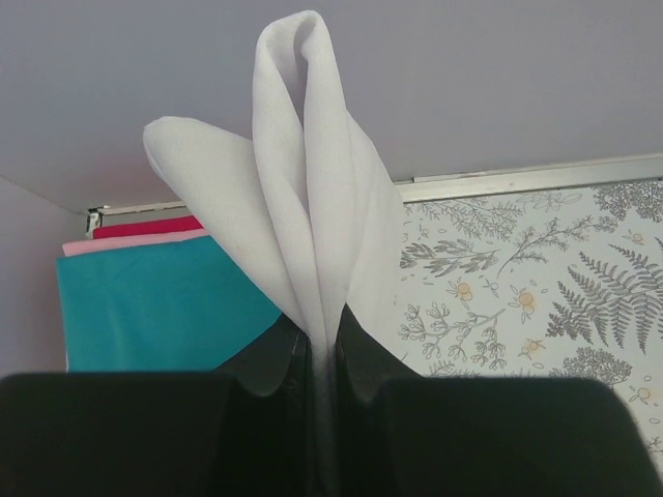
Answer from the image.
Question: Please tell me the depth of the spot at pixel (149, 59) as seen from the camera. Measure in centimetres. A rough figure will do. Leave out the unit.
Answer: 25

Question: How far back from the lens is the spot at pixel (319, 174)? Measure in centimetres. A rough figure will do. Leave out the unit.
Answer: 12

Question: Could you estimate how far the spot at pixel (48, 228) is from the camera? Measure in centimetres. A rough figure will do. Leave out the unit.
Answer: 43

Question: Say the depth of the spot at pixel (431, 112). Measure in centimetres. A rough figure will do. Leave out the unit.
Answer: 33

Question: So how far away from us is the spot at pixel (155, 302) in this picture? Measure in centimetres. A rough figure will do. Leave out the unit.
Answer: 36

